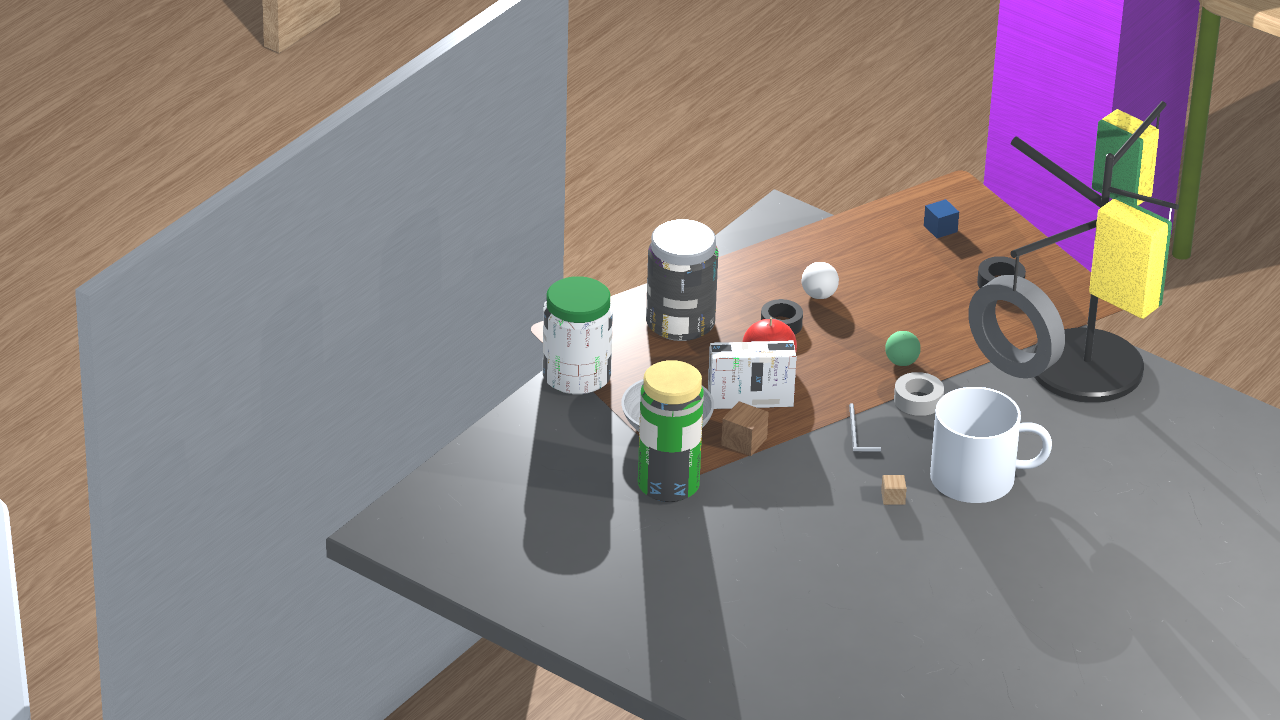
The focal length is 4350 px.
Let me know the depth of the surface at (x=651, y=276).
4.90 m.
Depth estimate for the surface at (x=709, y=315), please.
4.93 m.
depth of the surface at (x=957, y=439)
4.67 m.
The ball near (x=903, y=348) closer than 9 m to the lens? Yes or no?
Yes.
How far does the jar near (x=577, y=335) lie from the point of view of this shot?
4.79 m.
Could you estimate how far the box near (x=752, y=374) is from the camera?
4.81 m.
